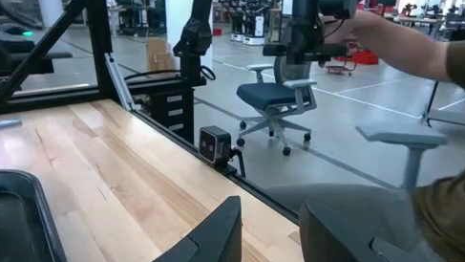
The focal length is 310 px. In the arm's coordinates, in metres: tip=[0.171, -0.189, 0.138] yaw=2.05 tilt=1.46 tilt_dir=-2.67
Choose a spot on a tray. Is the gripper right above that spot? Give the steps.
Tray: at (25, 251)
Spot straight below the gripper: below the picture
Gap right in the picture ≈ -0.217 m
Gap up in the picture ≈ 0.140 m
Picture right, in the arm's axes = (cos(yaw), sin(yaw)) = (cos(2.05), sin(2.05)) = (-0.461, 0.887)
Picture up, in the arm's axes = (-sin(yaw), cos(yaw)) = (-0.887, -0.461)
Move = gap right × picture right + gap up × picture up = -0.217 × (-0.461, 0.887) + 0.140 × (-0.887, -0.461) = (-0.024, -0.257) m
Goal = tip + move = (0.171, -0.189) + (-0.024, -0.257) = (0.147, -0.446) m
Distance to move = √((-0.024)² + (-0.257)²) = 0.258 m
Lined up (within 0.02 m)? 0.258 ≥ 0.02, so no
